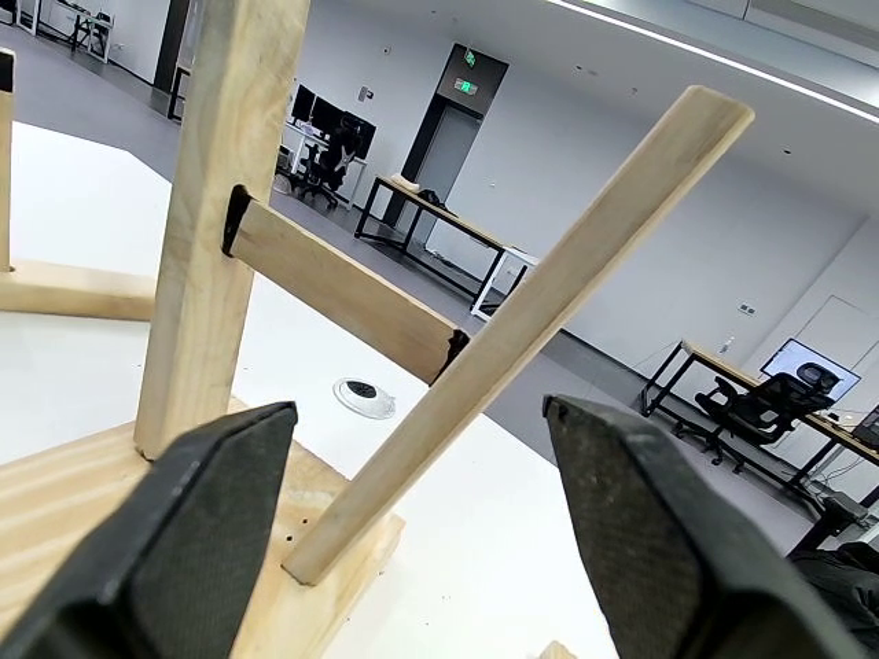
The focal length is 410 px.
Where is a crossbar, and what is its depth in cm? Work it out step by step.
Location: (345, 287)
Opposite edges: (242, 224), (443, 355)
Span in the image = √((443 − 242)² + (355 − 224)²) = 240 px
True span ≈ 9.9 cm
Distance = focal length × true span / span in the image = 410 × 9.9 / 240 = 16.9 cm
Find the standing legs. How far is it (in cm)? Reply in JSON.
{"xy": [227, 207], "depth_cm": 17.1}
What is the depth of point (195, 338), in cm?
18.7
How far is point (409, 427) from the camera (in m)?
0.153
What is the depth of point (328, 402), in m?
0.343
